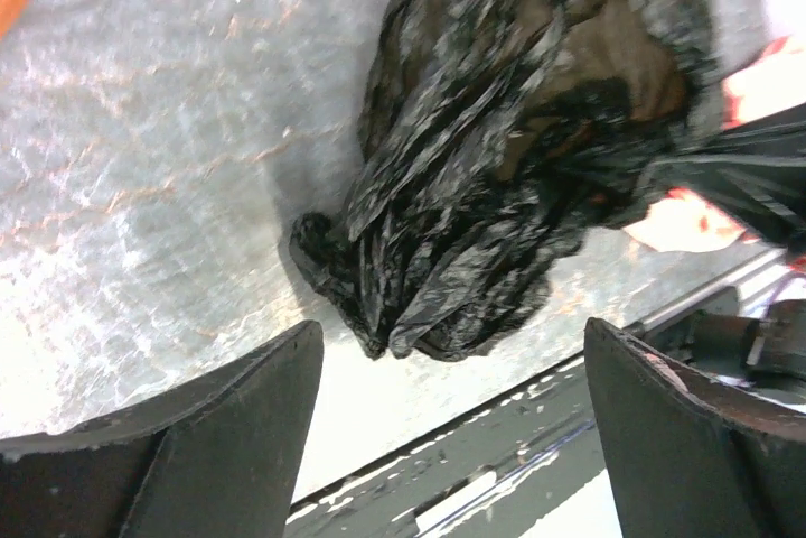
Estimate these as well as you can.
### How distant is the trash bag located at [534, 94] from the gripper fingertips? A rough figure will do. Don't use digits.
thirteen centimetres

